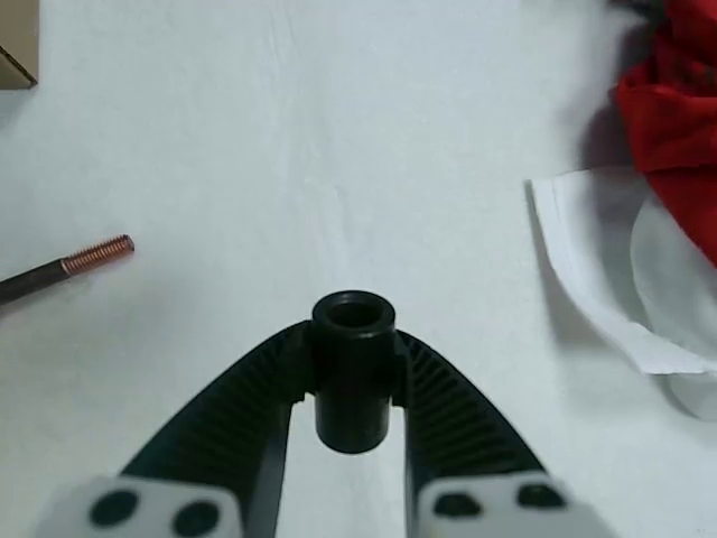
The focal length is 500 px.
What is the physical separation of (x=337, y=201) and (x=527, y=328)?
11.3 centimetres

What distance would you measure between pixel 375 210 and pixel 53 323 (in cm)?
15.7

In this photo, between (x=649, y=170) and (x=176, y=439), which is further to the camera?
(x=649, y=170)

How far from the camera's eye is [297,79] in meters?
0.254

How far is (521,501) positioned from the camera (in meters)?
0.076

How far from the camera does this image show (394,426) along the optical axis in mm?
238

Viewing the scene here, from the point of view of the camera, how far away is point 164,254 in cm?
23.7

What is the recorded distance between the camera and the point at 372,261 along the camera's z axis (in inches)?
9.70

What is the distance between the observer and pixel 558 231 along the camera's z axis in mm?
254

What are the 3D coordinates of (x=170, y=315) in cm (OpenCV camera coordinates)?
(-9.1, 2.1, 23.4)

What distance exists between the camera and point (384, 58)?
25.9 cm

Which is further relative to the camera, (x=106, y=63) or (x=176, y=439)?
(x=106, y=63)

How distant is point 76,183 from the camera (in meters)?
0.237

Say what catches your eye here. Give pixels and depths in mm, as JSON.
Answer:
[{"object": "black sleeve", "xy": [353, 392], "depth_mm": 124}]

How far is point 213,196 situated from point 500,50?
166mm

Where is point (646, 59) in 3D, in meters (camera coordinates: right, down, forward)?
(0.150, -0.113, 0.273)

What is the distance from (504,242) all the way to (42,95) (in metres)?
0.235

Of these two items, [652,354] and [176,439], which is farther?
[652,354]
